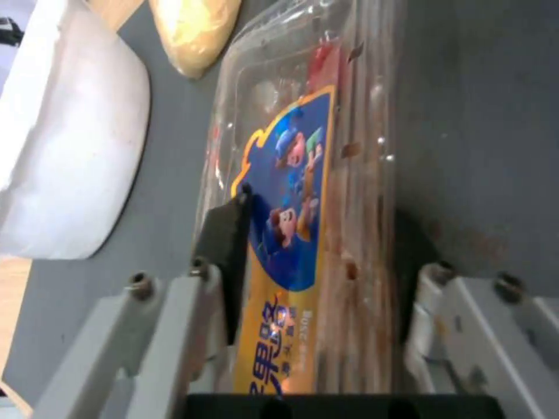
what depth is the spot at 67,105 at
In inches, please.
The depth is 8.7 in.
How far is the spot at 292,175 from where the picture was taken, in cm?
About 13.9 cm.
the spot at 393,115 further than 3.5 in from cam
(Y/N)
Y
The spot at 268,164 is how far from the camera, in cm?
That's 15.1 cm.
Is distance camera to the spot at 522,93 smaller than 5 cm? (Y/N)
N
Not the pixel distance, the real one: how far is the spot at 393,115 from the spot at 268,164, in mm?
It's about 65 mm.
